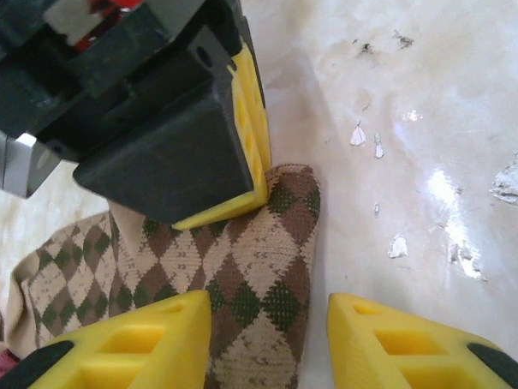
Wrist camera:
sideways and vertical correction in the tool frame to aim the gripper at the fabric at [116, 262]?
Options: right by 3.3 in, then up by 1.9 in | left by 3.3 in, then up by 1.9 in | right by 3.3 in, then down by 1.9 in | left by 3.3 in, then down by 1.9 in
left by 3.3 in, then down by 1.9 in
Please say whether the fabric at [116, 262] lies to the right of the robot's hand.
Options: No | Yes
No
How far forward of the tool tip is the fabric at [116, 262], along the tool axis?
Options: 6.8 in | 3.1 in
3.1 in
